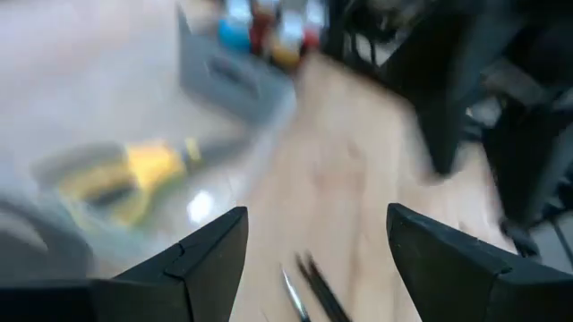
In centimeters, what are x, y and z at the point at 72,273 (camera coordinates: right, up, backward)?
(-11.1, -5.6, -14.7)

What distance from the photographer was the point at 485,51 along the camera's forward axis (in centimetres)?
13.7

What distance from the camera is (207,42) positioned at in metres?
0.282

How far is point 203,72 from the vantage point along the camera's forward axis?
0.310m

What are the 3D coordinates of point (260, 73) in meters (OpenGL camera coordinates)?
(-0.027, 0.089, -0.285)

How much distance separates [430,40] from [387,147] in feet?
1.006

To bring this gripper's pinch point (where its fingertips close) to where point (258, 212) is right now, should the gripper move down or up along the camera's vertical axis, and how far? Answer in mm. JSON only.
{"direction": "down", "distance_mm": 27}

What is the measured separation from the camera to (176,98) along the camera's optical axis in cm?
33.5

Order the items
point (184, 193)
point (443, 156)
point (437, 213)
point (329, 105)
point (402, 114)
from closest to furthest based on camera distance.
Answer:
point (443, 156), point (184, 193), point (437, 213), point (329, 105), point (402, 114)

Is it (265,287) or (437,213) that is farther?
(437,213)

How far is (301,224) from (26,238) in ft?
0.666

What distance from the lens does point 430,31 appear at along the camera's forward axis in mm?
136

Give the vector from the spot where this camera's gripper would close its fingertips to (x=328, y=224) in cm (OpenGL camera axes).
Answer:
(3.0, -4.3, -18.9)

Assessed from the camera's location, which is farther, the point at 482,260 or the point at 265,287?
the point at 265,287

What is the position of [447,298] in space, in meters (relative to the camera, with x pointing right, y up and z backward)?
(0.040, -0.034, -0.072)

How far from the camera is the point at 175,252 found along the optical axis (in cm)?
6.9

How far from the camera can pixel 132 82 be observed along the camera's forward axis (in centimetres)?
32.6

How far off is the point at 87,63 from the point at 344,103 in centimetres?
34.8

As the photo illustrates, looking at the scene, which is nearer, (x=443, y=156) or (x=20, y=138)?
(x=443, y=156)

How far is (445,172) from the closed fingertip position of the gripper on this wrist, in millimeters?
63

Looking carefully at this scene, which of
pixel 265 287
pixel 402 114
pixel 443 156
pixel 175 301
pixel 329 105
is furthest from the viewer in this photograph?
pixel 402 114

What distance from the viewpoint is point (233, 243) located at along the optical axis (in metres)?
0.087

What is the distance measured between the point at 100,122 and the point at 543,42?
13.24 inches

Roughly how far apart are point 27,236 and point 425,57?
22.2 centimetres

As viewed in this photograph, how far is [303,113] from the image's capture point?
16.13 inches

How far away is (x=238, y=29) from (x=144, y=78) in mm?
125

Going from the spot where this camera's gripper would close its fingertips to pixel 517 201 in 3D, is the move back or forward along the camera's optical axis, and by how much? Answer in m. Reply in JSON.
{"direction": "forward", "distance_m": 0.028}
